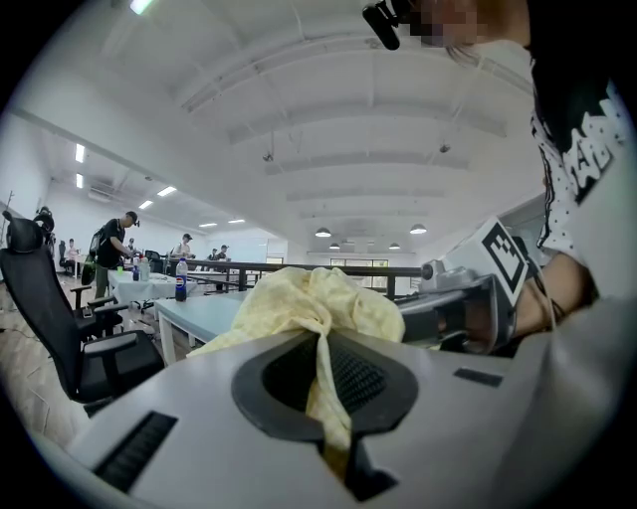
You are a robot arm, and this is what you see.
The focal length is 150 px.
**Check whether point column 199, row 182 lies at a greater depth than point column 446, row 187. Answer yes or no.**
No.

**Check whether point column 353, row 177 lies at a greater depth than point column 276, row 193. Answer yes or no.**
No.

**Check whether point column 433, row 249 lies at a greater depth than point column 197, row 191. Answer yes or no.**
Yes.

